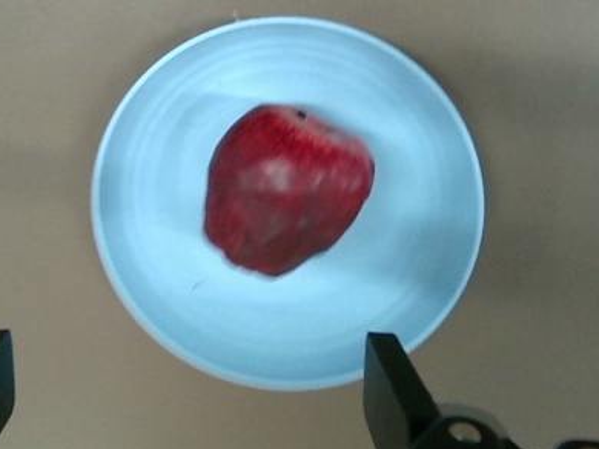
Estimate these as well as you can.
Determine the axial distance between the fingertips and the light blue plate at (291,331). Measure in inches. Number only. 6.5
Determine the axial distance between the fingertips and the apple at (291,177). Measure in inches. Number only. 3.6
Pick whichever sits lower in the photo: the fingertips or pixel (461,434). pixel (461,434)
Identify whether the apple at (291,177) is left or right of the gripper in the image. right
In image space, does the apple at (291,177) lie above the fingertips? yes
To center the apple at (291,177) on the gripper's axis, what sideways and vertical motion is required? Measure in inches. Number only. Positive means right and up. 1.5, 1.5
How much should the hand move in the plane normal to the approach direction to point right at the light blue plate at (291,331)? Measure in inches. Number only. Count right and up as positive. 1.8, -2.3
